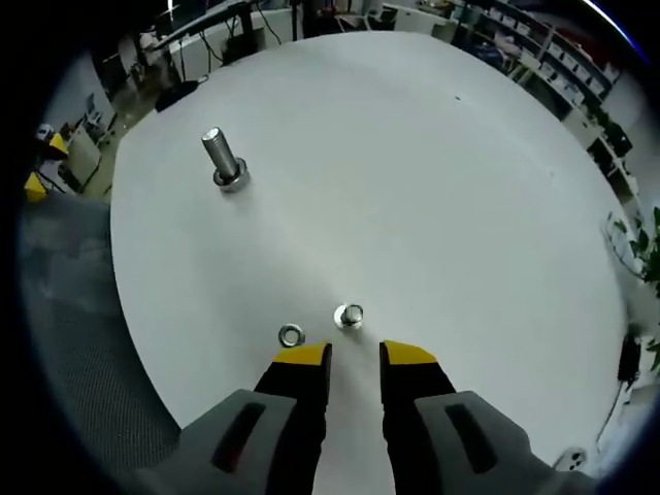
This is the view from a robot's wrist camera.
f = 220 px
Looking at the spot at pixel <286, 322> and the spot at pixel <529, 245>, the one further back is the spot at pixel <529, 245>.
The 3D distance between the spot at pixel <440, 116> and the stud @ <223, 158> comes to 29.5 cm.
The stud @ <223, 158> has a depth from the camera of 15.8 cm.
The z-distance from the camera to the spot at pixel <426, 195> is 20.1 cm.
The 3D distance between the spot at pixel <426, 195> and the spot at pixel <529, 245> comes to 14.4 cm.
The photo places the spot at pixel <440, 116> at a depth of 26.2 cm.
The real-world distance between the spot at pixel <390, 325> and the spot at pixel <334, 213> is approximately 10.3 cm.
